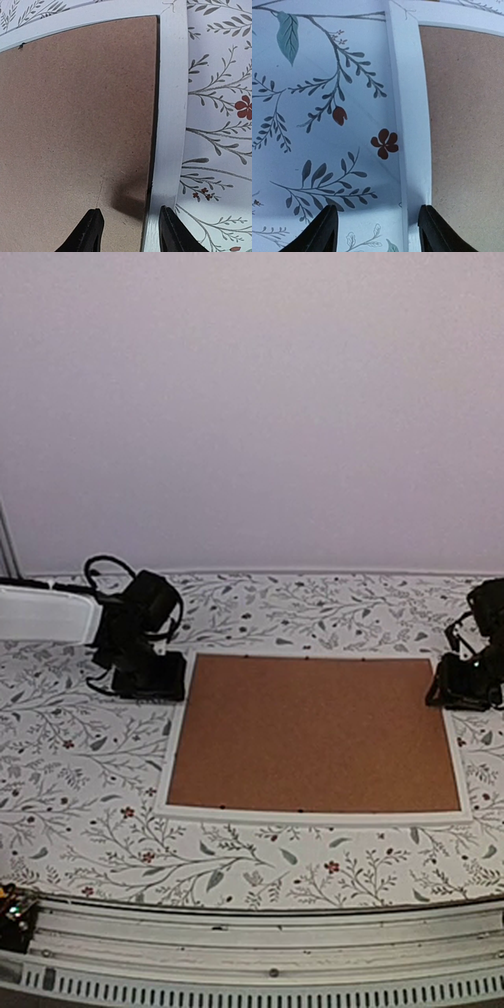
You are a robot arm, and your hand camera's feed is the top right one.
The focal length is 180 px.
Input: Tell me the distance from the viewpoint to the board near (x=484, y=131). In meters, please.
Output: 0.104 m
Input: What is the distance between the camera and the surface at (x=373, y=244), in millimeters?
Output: 110 mm
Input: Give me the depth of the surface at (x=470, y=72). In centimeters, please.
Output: 9.9 cm
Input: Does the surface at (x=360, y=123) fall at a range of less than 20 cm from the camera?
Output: Yes
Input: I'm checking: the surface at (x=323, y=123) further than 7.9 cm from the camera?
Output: Yes
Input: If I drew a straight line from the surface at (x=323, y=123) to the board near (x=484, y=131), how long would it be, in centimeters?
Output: 10.2 cm
